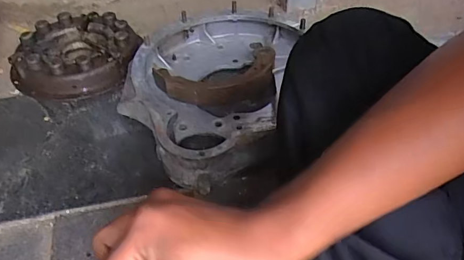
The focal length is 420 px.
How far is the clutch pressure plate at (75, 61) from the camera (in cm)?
82.6
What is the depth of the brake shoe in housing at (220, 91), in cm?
76.6
